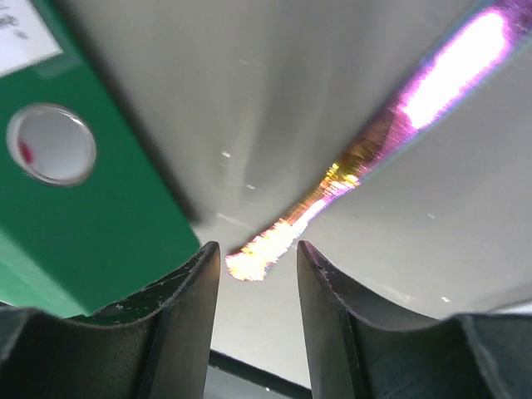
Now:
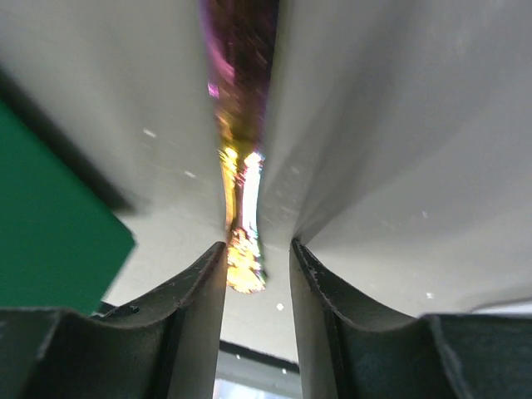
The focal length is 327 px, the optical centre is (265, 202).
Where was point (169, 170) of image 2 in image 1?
[235, 184]
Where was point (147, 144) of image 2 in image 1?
[222, 162]
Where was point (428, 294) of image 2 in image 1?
[443, 298]
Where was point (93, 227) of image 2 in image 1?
[174, 226]
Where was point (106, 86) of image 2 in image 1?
[202, 120]
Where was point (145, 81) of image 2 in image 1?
[230, 117]
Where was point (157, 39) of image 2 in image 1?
[244, 89]
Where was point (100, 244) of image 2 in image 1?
[178, 241]
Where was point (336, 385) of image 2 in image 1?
on the gripper
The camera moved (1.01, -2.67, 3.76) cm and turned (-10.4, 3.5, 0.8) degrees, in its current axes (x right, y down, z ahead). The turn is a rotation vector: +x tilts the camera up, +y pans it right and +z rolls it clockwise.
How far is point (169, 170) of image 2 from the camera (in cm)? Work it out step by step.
Same point in image 1: (235, 184)
Lens distortion: small
Without the rotation = (235, 184) rotated by (10.4, -3.5, -0.8) degrees = (213, 123)
Parallax in y = 123 − 170 = -47 px
Pixels from centre = 123 − 202 = -79 px
Depth = (focal length × move down − pixels from centre × move ahead) ÷ parallax = (327 × (-2.67) − (-79) × 3.76) ÷ (-47) = (-873.09 − (-297.04)) ÷ (-47) = -576.05 ÷ (-47) = 12.3 cm
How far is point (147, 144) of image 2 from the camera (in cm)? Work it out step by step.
Same point in image 1: (222, 162)
Lens distortion: small
Without the rotation = (222, 162) rotated by (10.4, -3.5, -0.8) degrees = (198, 100)
Parallax in x = 198 − 147 = 51 px
Pixels from centre = 198 − 265 = -67 px
Depth = (focal length × move right − pixels from centre × move ahead) ÷ parallax = (327 × 1.01 − (-67) × 3.76) ÷ 51 = (330.27 − (-251.92)) ÷ 51 = 582.19 ÷ 51 = 11.4 cm
